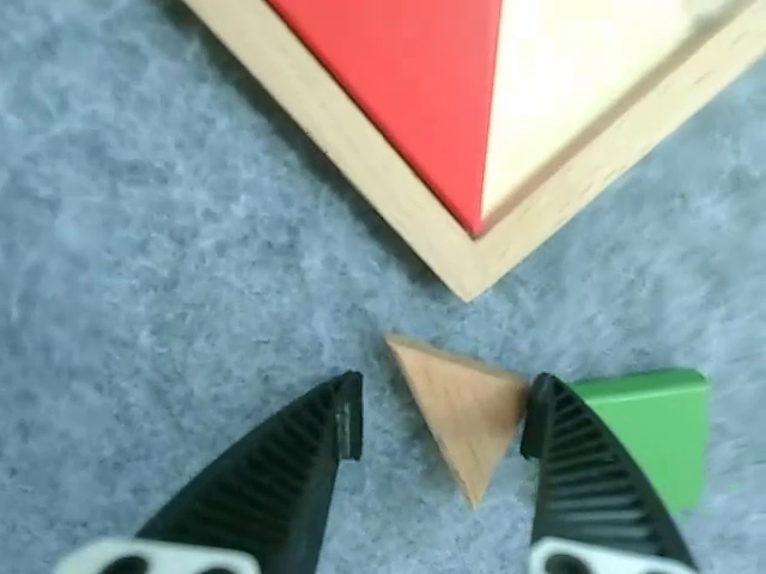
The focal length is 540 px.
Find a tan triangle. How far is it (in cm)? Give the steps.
Location: (472, 403)
Edge pixels: (427, 424), (522, 376)
Span in the image = √((522 - 427)² + (424 - 376)²) = 106 px
True span ≈ 2.5 cm
Distance from the camera = focal length × true span / span in the image = 540 × 2.5 / 106 = 12.7 cm
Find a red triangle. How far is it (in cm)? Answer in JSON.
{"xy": [413, 60], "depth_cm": 9.5}
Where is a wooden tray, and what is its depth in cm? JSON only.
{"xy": [581, 107], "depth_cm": 10.7}
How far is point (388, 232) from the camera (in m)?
0.114
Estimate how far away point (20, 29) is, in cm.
9.7
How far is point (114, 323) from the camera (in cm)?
11.5
